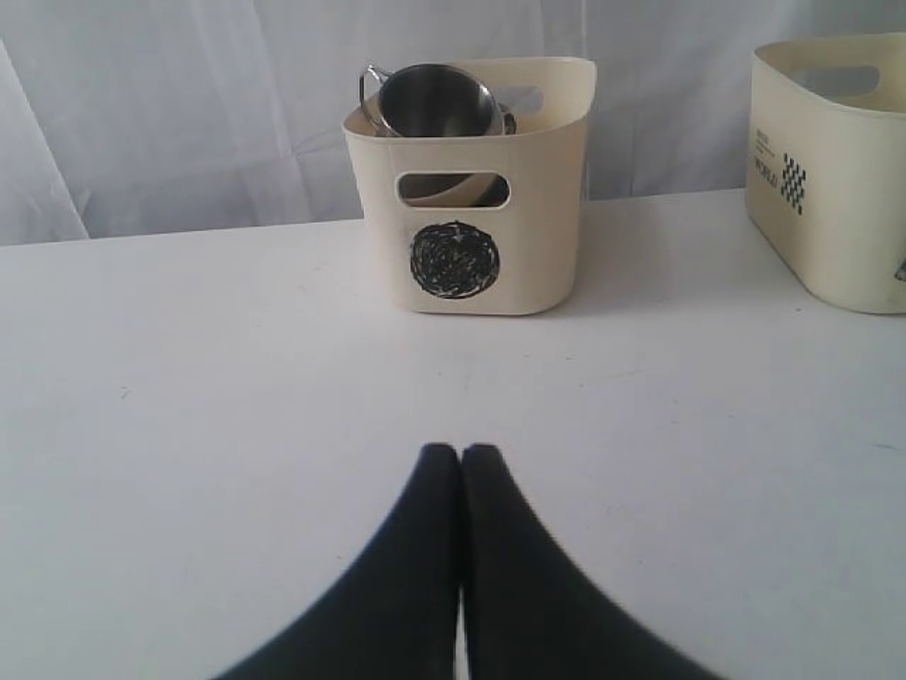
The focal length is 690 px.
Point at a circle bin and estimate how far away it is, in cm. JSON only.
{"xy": [504, 258], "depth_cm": 49.2}
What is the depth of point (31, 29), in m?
0.711
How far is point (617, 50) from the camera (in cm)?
71.0
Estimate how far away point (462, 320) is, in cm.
52.9
